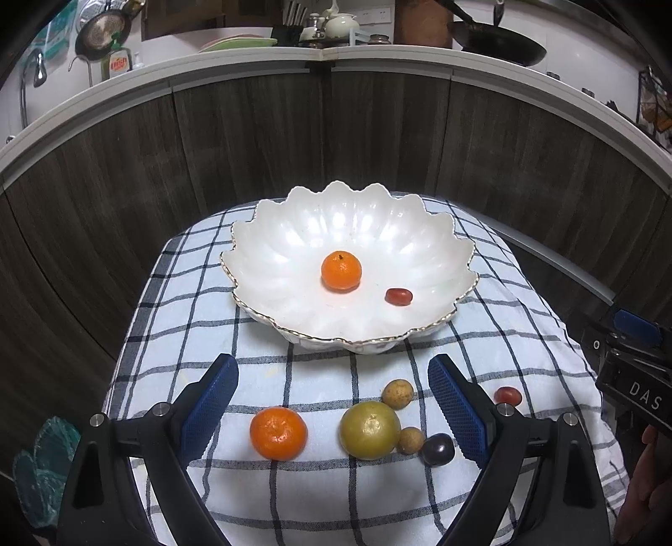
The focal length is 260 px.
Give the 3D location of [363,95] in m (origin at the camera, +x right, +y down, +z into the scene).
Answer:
(0.079, -0.506, 0.545)

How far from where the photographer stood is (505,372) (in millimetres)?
217

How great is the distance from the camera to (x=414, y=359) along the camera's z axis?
0.242 metres

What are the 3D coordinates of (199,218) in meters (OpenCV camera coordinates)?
(-0.317, -0.161, 0.540)

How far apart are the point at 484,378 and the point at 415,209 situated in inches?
9.54

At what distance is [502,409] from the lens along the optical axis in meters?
0.065

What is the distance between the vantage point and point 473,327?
0.859 feet

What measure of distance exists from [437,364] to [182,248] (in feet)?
1.342

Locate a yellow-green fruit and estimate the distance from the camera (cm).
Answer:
(370,429), 15.8 cm

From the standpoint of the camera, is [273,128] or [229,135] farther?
[273,128]

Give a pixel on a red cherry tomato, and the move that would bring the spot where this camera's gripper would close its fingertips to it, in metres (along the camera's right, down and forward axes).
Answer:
(398,296), offset (0.071, -0.023, 0.146)

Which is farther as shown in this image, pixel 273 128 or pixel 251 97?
pixel 273 128

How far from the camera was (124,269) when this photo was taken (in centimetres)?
42.6

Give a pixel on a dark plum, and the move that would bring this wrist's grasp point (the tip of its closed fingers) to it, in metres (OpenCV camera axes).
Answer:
(438,448), offset (0.080, 0.090, 0.027)

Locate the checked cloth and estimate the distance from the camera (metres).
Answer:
(319, 487), 0.155 metres

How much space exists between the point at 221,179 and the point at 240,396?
1.686ft

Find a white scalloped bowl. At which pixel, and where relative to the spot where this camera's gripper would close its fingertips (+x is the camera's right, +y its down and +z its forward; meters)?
[294,235], offset (-0.054, -0.106, 0.226)

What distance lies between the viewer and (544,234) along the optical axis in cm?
44.7

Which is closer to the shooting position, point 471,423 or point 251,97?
point 471,423

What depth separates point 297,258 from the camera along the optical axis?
0.345 meters

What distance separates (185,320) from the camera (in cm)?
26.9

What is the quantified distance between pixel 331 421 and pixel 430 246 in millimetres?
247
